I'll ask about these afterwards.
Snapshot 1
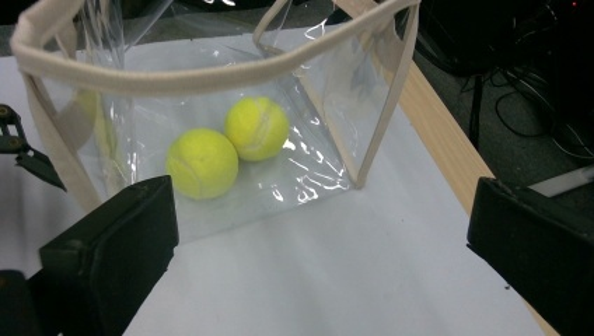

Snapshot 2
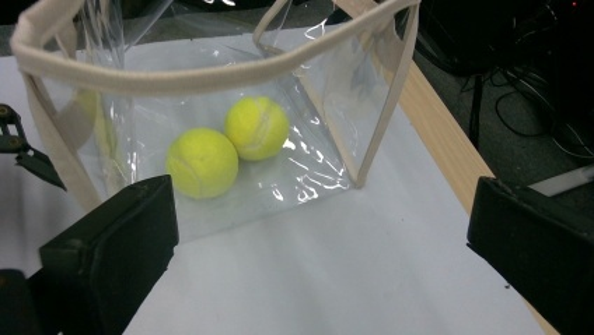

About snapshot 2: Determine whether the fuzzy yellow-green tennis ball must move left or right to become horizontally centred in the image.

Right.

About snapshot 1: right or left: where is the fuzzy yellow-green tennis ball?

Left.

